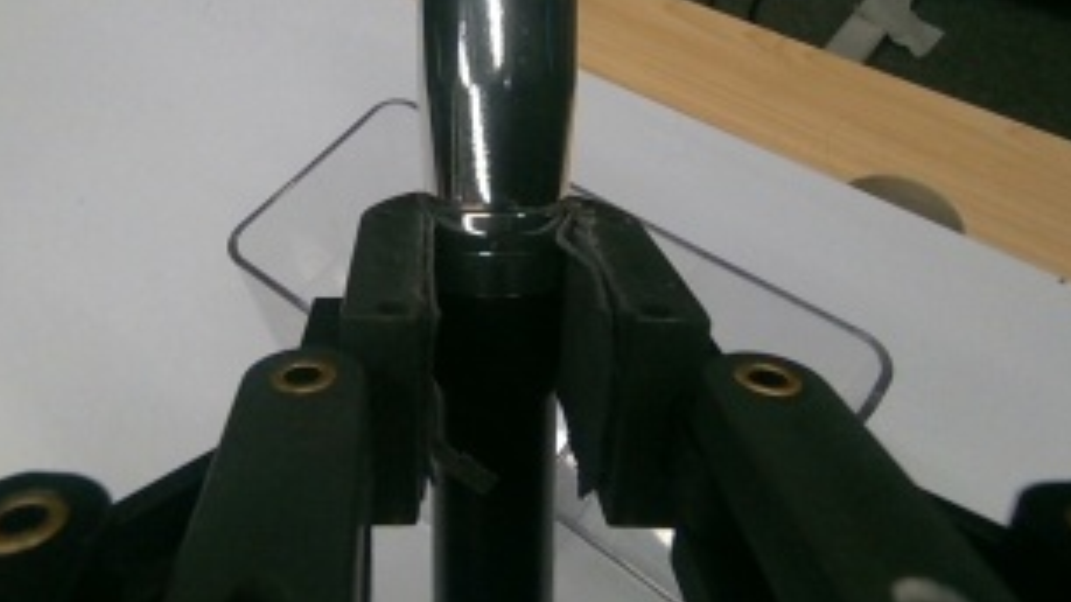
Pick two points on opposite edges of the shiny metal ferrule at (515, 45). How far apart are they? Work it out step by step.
Physical span ~ 2.0 cm
Edges: (421, 45), (575, 45)
Apparent span = 575 - 421 = 154 px
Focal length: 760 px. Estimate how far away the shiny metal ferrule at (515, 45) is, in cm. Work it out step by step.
Distance = focal length * physical span / apparent span = 760 * 2.0 / 154 = 9.9 cm
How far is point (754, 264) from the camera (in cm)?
27.9
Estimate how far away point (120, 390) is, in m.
0.266
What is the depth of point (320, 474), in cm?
6.1
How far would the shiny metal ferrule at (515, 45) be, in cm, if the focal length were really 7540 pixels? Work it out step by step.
Distance = focal length * physical span / apparent span = 7540 * 2.0 / 154 = 97.9 cm
